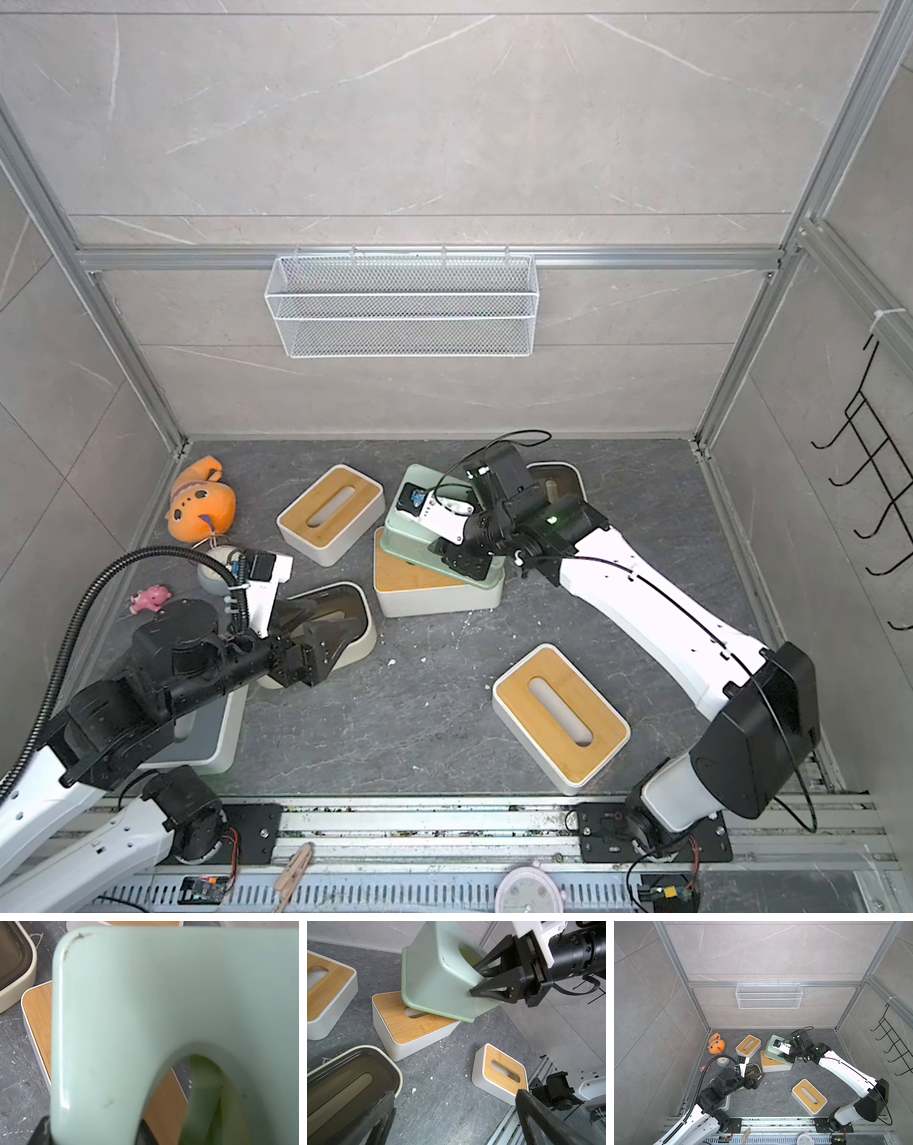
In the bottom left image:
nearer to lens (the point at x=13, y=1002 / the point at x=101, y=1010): The point at x=101, y=1010
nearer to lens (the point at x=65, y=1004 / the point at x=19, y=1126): The point at x=65, y=1004
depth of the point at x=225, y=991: 9.4 cm
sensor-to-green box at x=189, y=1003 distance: 9.0 cm
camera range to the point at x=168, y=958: 8.7 cm
